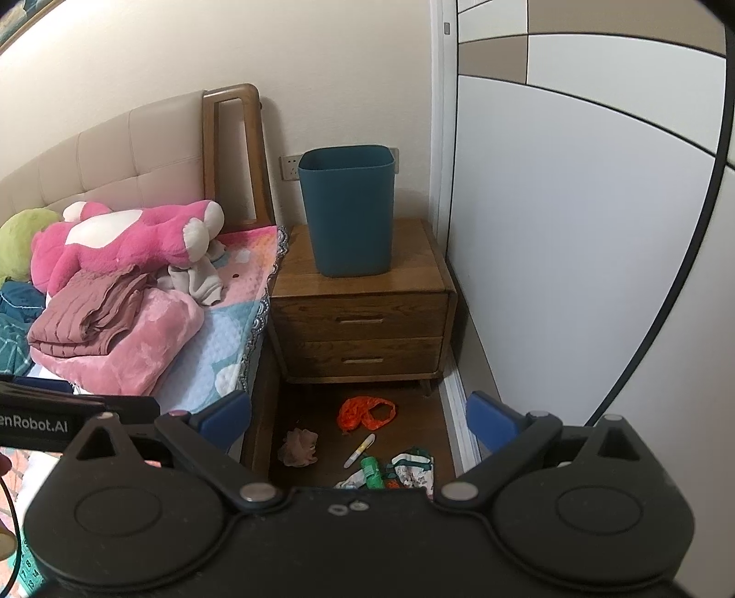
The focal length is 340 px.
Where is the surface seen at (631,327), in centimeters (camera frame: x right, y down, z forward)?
(27.7, 1.5, 27.6)

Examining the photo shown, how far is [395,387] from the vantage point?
1140 mm

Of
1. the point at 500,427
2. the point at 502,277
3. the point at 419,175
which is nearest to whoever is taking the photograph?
the point at 500,427

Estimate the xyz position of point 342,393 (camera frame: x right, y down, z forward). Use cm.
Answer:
(-7.0, 26.8, 112.8)

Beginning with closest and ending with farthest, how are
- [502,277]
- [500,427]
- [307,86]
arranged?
[500,427] → [502,277] → [307,86]

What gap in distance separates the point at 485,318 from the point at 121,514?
823 millimetres

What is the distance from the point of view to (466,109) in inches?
29.19

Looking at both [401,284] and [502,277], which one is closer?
[502,277]

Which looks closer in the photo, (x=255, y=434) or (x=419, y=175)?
(x=255, y=434)

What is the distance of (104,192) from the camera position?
2.684 feet

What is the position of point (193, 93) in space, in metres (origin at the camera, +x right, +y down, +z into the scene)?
(-0.474, -0.612, 0.731)

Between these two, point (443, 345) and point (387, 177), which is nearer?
point (387, 177)

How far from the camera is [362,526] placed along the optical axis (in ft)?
0.161

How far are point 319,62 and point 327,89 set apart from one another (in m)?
0.087

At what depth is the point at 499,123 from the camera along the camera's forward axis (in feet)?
1.880

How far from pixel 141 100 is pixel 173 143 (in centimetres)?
22.6

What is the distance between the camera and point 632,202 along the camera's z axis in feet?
0.847

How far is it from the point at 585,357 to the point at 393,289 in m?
0.512

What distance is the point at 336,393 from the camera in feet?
3.706

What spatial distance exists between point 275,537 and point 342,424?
1.029 meters

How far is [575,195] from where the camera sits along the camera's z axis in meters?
0.368

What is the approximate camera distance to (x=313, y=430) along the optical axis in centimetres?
102.8

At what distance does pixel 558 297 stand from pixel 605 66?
0.329m
